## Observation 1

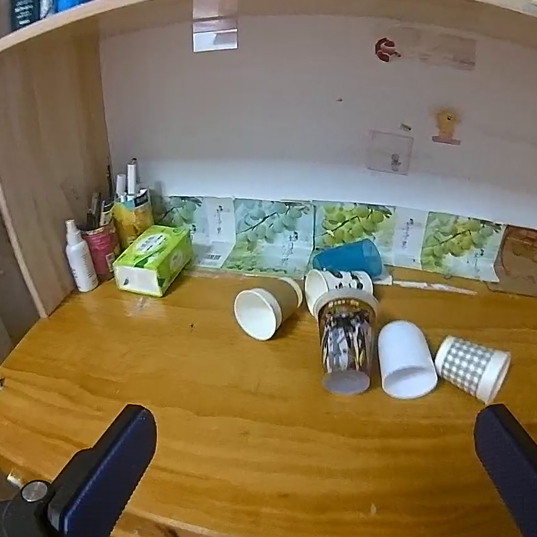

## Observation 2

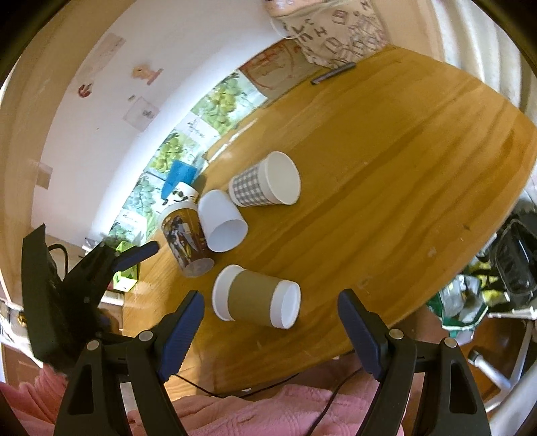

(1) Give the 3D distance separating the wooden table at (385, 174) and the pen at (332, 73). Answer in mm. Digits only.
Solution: 280
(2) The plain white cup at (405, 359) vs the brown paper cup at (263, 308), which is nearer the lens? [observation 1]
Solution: plain white cup
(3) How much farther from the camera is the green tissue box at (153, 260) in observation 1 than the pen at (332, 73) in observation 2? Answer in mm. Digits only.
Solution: 254
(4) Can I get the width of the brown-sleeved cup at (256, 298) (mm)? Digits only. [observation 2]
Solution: 54
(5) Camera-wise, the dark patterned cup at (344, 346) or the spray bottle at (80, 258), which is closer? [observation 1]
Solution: dark patterned cup
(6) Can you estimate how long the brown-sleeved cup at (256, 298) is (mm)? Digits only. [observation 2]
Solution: 98
